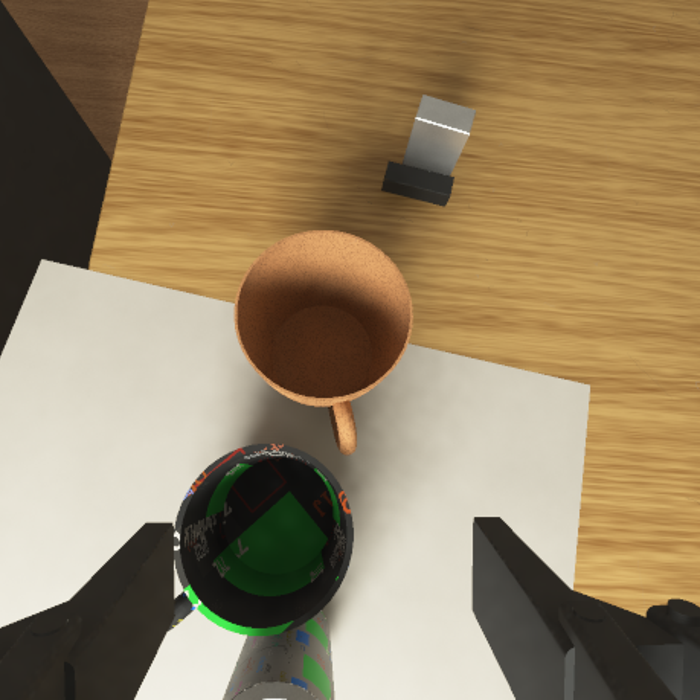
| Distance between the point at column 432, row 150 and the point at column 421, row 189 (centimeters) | 3.1 centimeters |
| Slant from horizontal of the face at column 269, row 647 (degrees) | 90° |
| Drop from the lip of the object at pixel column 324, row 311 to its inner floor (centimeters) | 10.6 centimeters |
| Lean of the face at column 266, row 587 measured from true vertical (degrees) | 3° |
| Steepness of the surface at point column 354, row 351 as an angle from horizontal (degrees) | 0° |
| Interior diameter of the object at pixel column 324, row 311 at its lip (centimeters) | 9.2 centimeters |
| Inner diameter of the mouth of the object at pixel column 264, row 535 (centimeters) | 8.3 centimeters |
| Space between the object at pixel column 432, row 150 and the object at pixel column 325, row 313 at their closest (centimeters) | 13.1 centimeters |
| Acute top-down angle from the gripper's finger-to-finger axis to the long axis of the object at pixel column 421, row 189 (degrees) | 14° |
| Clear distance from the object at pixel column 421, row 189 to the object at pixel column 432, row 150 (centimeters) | 0.5 centimeters |
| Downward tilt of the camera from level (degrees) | 77° |
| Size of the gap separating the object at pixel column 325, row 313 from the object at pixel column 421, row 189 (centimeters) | 10.9 centimeters |
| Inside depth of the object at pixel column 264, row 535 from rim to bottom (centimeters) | 9.2 centimeters |
